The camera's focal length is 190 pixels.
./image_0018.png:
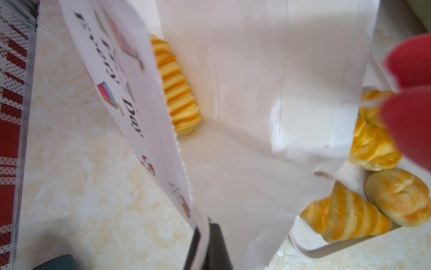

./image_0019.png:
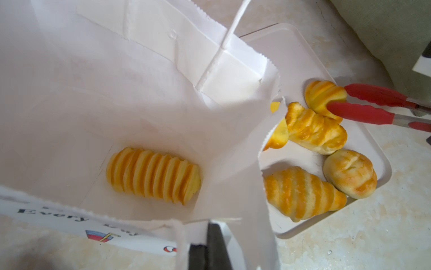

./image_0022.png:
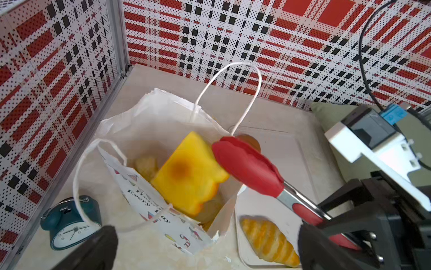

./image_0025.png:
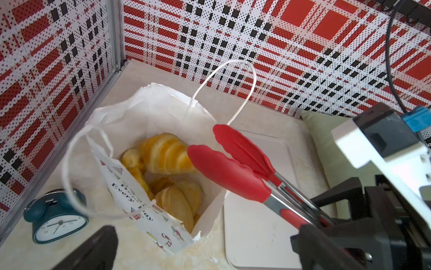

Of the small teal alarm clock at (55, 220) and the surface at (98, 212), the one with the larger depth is the surface at (98, 212).
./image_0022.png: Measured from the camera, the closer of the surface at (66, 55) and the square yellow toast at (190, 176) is the square yellow toast at (190, 176).
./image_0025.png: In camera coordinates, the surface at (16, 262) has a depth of 0.336m.
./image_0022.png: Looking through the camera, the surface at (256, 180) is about 0.219m away.
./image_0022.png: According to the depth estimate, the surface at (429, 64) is 0.652m from the camera.
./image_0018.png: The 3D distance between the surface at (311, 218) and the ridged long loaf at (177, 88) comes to 0.266m.
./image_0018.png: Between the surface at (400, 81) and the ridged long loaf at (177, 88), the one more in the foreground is the surface at (400, 81).
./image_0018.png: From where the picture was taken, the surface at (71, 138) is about 0.334m away.
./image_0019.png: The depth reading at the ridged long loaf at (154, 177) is 0.240m.
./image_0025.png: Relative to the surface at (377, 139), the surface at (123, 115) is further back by 0.151m.
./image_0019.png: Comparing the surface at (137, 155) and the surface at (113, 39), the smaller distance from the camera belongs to the surface at (113, 39).
